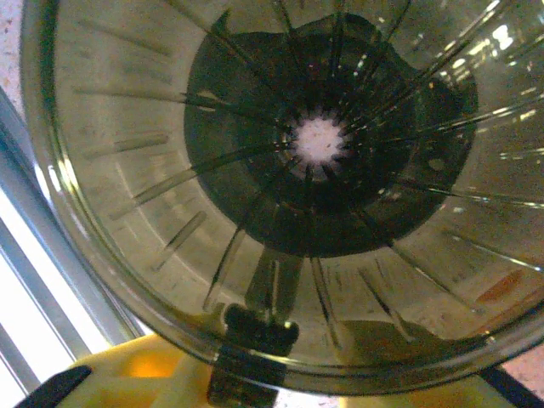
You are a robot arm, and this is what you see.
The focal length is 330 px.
The camera's distance to the surface at [8, 115] is greater than its distance to the surface at [206, 375] by 8 centimetres.
The distance between the lens and the surface at [7, 211] is 15 centimetres.
Looking through the camera, the surface at [1, 287] is about 15 centimetres away.
Subtracting the depth of the surface at [153, 370] from that of the surface at [28, 299] gives 8 centimetres.
